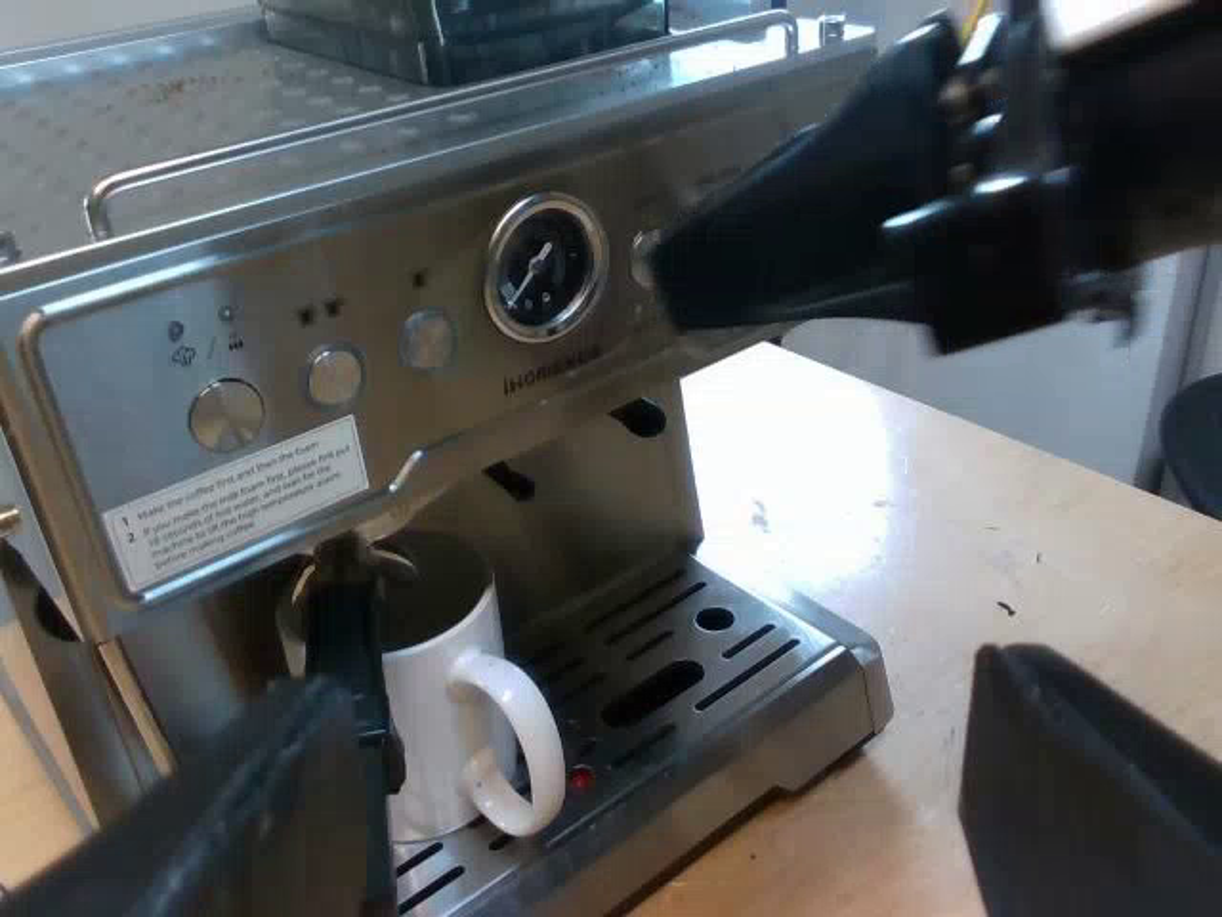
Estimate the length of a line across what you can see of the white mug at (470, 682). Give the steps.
True size ≈ 10.3 cm
Opposite edges: (463, 544), (477, 813)
Size in the image = sqrt((477 - 463)^2 + (813 - 544)^2) = 269 px
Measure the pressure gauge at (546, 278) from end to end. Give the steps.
True size ≈ 4.4 cm
Opposite edges: (546, 193), (546, 339)
Size in the image = 339 - 193 = 146 px
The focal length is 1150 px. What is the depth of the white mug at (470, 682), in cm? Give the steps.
Distance = focal length * true size / size in the image = 1150 * 10.3 / 269 = 44.0 cm
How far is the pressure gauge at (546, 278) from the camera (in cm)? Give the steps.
Distance = focal length * true size / size in the image = 1150 * 4.4 / 146 = 34.7 cm
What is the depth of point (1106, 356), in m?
1.351
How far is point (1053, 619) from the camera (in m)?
0.632
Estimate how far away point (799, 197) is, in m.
0.216
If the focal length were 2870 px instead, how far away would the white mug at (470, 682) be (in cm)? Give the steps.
Distance = focal length * true size / size in the image = 2870 * 10.3 / 269 = 109.9 cm
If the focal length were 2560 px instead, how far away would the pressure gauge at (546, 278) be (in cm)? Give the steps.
Distance = focal length * true size / size in the image = 2560 * 4.4 / 146 = 77.2 cm
